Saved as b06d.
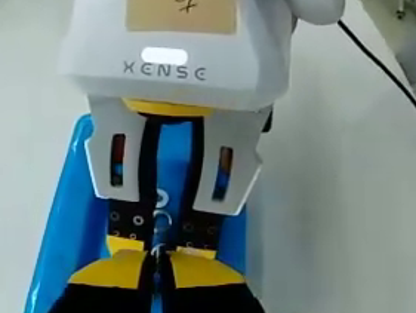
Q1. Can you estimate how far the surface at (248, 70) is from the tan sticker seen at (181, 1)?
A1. 2.2 cm

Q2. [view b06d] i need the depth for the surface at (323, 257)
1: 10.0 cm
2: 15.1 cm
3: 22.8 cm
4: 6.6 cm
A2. 3

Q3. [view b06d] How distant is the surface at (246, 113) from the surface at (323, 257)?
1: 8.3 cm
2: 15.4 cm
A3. 2

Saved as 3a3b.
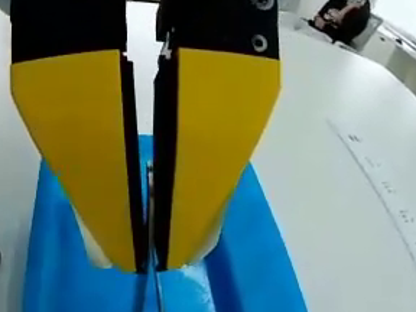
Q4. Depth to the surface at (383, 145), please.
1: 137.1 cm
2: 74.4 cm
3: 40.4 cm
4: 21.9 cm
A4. 3

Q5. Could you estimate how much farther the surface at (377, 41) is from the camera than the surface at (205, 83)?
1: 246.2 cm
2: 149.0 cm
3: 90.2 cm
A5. 1

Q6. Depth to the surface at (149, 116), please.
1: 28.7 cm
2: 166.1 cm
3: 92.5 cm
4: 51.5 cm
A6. 1

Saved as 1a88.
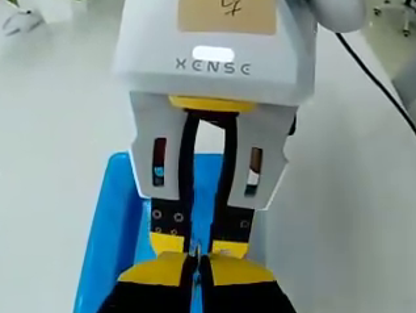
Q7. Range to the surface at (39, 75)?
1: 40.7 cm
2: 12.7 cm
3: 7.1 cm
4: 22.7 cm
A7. 1

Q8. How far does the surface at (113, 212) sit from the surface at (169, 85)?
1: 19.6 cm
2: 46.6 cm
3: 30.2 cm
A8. 1

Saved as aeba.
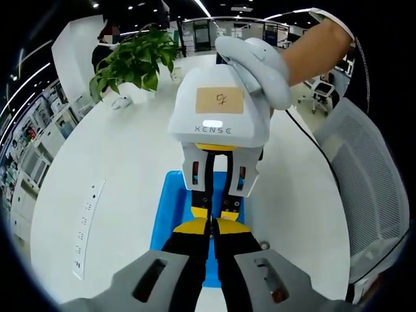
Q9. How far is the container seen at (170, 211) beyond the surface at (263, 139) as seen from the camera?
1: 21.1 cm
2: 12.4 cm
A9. 2

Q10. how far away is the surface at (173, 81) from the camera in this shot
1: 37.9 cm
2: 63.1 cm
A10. 2

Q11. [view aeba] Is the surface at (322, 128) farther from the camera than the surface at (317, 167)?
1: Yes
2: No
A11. 1

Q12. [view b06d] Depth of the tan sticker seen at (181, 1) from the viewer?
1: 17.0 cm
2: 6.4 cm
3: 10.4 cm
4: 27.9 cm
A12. 2

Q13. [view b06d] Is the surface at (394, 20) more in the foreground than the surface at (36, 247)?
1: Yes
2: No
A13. 2

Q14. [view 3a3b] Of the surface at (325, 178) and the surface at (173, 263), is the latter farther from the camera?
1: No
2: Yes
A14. 1

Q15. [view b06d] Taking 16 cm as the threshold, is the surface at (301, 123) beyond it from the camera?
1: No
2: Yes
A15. 2

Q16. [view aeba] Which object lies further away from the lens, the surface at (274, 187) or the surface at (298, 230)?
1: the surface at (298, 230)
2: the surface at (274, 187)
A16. 2

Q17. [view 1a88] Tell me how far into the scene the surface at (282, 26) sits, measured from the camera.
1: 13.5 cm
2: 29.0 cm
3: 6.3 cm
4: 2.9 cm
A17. 3

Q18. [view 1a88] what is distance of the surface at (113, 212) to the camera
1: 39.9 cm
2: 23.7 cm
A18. 2

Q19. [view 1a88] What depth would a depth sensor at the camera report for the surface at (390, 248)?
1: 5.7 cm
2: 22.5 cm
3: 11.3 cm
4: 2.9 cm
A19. 2

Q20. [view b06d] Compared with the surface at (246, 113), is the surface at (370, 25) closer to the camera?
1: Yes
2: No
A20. 2

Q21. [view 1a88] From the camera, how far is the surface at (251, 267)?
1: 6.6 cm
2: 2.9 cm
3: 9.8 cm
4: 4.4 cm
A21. 3

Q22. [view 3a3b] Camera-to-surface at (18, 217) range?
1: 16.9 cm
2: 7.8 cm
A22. 1

